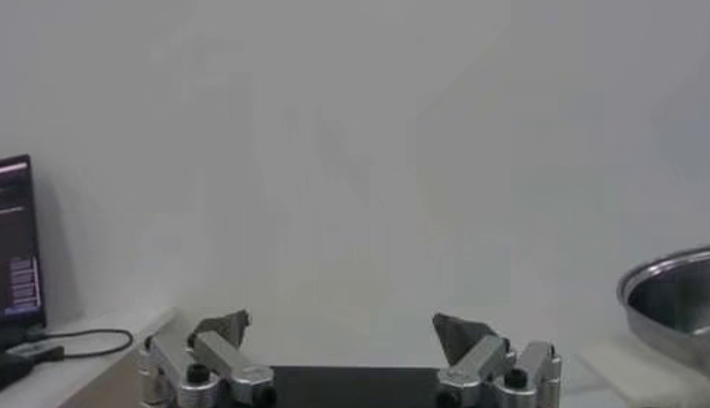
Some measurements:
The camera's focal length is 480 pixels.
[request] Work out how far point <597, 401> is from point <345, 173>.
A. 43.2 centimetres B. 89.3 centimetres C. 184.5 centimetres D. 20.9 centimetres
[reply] A. 43.2 centimetres
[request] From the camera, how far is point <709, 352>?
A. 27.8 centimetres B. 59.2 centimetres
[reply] A. 27.8 centimetres
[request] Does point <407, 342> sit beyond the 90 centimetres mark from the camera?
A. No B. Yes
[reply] A. No
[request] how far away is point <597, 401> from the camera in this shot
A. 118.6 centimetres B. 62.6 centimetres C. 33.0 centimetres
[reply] B. 62.6 centimetres
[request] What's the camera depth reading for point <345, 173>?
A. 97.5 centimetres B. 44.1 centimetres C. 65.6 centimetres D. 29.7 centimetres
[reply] C. 65.6 centimetres
